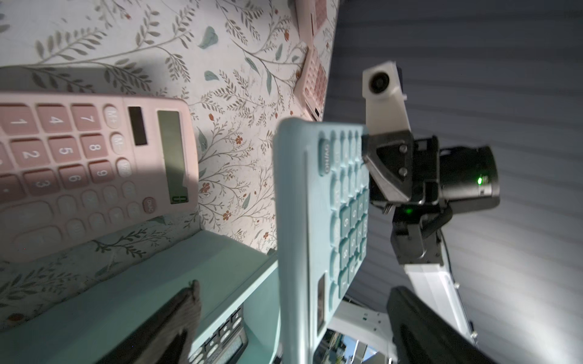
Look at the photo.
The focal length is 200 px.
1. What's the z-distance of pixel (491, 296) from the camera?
Approx. 0.576 m
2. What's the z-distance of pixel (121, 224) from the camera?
Approx. 0.199 m
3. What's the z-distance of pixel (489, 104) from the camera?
Approx. 0.471 m
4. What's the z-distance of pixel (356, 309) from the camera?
Approx. 0.464 m
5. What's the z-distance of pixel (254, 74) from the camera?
Approx. 0.328 m
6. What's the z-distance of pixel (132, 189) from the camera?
Approx. 0.198 m
